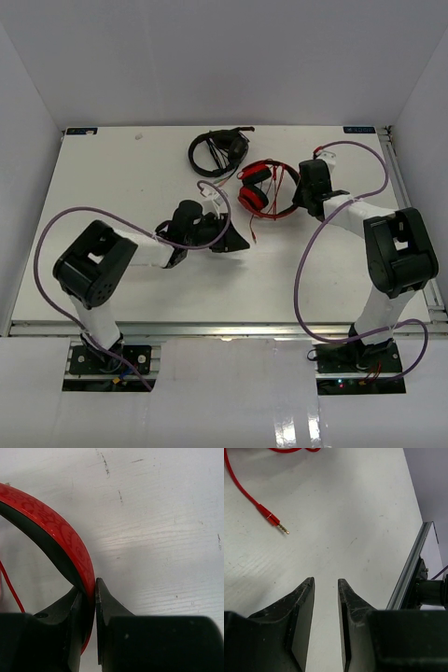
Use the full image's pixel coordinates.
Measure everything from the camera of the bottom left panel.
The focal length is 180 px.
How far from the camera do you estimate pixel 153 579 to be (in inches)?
7.31

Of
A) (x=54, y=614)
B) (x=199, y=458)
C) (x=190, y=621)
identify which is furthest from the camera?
(x=199, y=458)

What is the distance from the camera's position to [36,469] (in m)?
0.194

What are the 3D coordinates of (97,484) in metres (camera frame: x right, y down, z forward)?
(-0.015, -0.078, 0.189)

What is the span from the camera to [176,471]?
0.596 feet

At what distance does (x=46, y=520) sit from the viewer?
9.7 centimetres

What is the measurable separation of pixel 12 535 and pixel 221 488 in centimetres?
21.9

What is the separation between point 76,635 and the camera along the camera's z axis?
91mm

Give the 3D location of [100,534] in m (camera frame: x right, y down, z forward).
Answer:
(-0.012, -0.026, 0.189)

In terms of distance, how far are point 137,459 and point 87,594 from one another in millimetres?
147

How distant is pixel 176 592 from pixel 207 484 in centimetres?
10.7

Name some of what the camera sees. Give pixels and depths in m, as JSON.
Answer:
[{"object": "red-and-black headband", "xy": [50, 525], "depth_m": 0.097}]

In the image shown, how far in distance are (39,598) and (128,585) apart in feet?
0.322

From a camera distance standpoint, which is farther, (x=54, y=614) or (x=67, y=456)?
(x=67, y=456)

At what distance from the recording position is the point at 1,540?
19.9cm

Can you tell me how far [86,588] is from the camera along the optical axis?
0.113m

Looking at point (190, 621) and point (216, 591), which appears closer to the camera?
point (190, 621)

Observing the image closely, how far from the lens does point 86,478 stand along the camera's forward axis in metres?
0.189
